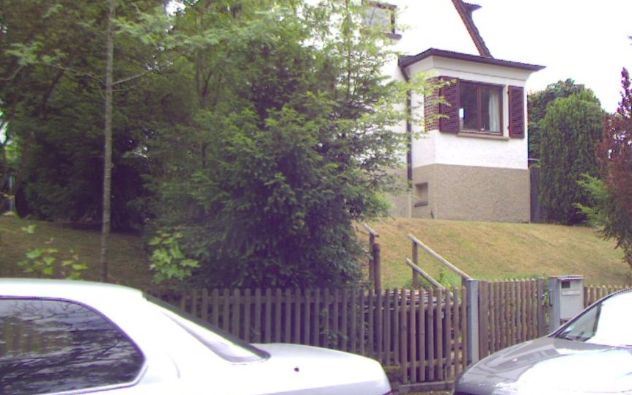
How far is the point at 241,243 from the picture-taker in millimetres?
7612

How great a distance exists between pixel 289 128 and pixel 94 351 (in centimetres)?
307

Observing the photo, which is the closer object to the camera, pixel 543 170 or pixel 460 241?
pixel 460 241

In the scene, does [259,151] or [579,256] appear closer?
[259,151]

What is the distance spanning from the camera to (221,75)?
7.38m

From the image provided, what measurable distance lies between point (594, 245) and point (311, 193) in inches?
480

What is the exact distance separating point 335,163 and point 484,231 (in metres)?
8.98

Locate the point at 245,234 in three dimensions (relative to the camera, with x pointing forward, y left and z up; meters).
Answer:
(7.05, 0.68, -0.35)

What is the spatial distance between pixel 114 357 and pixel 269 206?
10.9 ft

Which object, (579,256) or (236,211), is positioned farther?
(579,256)

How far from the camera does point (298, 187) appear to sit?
6.73 metres

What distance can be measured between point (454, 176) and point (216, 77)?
13515mm

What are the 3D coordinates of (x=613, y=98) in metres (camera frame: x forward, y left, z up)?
(12.96, -5.40, 1.72)

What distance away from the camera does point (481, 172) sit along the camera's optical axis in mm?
20469

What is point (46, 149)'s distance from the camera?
14120 millimetres

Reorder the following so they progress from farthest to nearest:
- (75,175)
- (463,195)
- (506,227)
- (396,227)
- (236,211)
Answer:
(463,195), (506,227), (396,227), (75,175), (236,211)

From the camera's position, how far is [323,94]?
8328mm

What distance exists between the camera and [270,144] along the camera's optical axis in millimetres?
6675

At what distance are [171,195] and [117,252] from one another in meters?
3.62

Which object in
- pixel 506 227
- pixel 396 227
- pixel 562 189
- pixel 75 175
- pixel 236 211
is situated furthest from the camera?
pixel 562 189

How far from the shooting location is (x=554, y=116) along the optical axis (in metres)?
18.9

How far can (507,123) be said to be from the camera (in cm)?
2103

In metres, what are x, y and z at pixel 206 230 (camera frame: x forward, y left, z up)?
(7.03, 1.05, -0.31)
